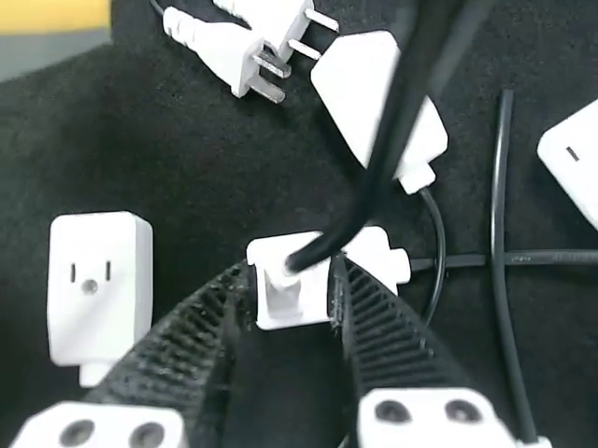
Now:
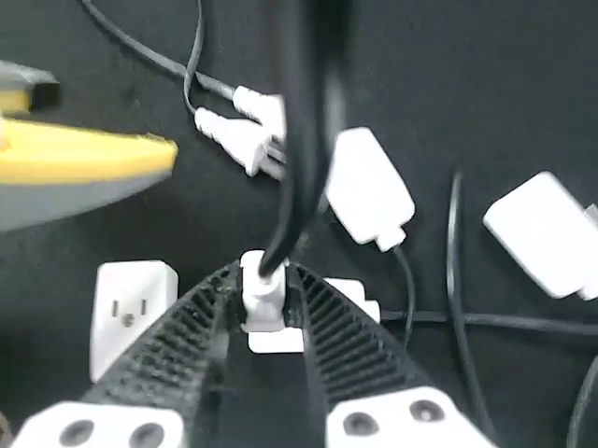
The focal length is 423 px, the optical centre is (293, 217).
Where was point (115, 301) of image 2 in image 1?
[73, 263]
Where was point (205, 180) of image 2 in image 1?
[180, 105]
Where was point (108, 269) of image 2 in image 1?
[64, 224]
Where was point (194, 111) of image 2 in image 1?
[162, 11]
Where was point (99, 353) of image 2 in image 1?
[58, 327]
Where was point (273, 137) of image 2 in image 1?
[265, 44]
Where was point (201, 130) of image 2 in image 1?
[171, 34]
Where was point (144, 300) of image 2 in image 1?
[108, 261]
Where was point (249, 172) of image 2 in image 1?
[236, 91]
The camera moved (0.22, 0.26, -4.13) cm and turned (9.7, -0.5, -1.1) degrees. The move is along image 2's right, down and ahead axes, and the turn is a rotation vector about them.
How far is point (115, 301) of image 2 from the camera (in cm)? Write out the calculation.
Same point in image 1: (73, 263)
Lens distortion: small
Without the rotation = (73, 263) rotated by (-9.7, 0.5, 1.1) degrees = (69, 333)
Shift in x = 69 - 115 = -46 px
Pixels from centre = 69 - 293 = -224 px
Depth = (focal length · move right - pixels from centre · move ahead) / shift = (423 · 0.22 - (-224) · (-4.13)) / (-46) = (93.06 - 925.12) / (-46) = -832.06 / (-46) = 18.1 cm
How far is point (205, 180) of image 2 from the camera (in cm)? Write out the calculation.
Same point in image 1: (180, 105)
Lens distortion: small
Without the rotation = (180, 105) rotated by (-9.7, 0.5, 1.1) degrees = (189, 177)
Shift in x = 189 - 205 = -16 px
Pixels from centre = 189 - 293 = -104 px
Depth = (focal length · move right - pixels from centre · move ahead) / shift = (423 · 0.22 - (-104) · (-4.13)) / (-16) = (93.06 - 429.52) / (-16) = -336.46 / (-16) = 21.0 cm
